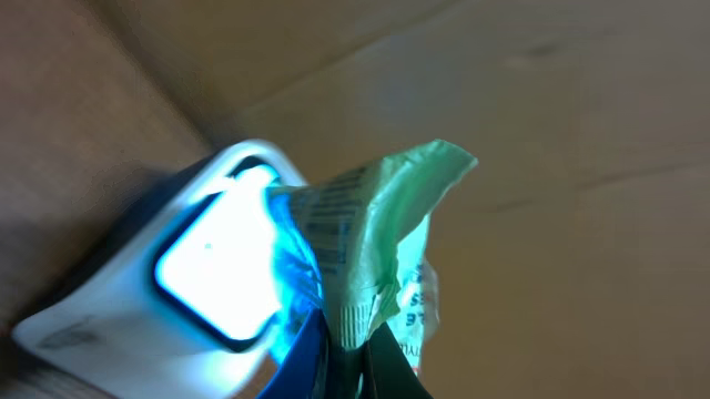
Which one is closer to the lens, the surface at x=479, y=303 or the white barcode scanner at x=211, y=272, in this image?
the white barcode scanner at x=211, y=272
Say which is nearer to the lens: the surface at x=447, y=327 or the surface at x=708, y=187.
the surface at x=708, y=187
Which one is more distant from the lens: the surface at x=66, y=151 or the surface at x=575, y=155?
the surface at x=575, y=155
